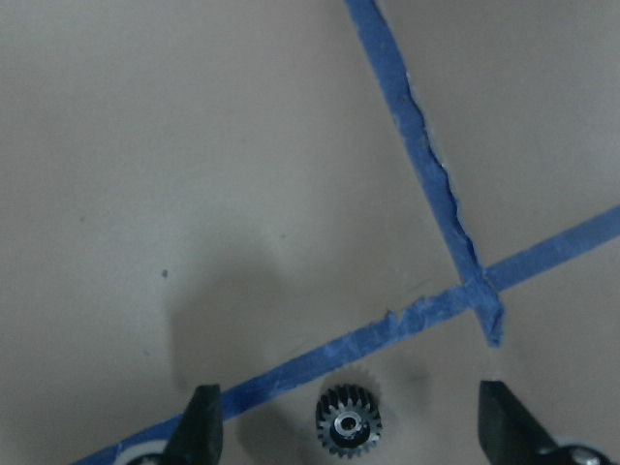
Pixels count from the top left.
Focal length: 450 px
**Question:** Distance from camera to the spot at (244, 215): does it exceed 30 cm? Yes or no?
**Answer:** No

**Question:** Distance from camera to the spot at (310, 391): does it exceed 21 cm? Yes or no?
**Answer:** No

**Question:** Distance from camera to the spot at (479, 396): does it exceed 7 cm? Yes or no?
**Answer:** Yes

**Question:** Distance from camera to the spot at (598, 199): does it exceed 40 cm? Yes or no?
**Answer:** No

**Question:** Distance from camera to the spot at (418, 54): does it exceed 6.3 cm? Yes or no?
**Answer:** Yes

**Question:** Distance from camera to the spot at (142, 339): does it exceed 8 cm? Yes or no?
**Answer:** Yes

